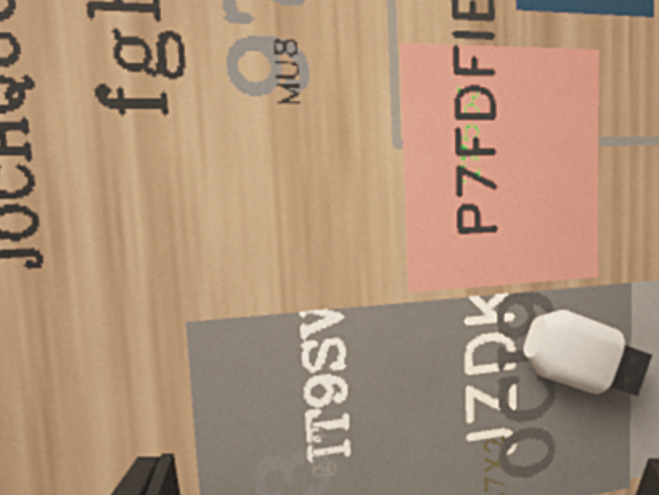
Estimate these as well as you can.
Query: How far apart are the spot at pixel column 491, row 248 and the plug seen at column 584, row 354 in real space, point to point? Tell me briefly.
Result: About 3.6 cm, straight-line.
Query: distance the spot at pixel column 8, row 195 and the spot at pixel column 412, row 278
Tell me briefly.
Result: roughly 9.1 cm
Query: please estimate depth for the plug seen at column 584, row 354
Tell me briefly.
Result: The camera is 13.8 cm from the plug seen at column 584, row 354.
